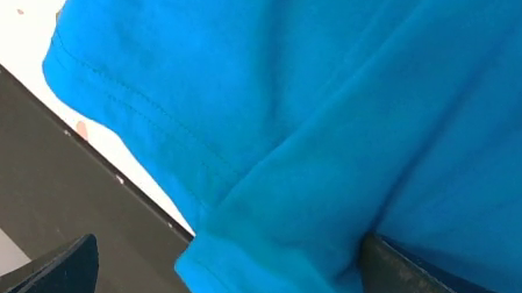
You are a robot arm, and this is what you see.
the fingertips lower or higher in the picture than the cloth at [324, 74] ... lower
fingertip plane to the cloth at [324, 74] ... 27 millimetres
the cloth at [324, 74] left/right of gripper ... right
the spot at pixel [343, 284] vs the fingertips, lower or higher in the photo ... lower
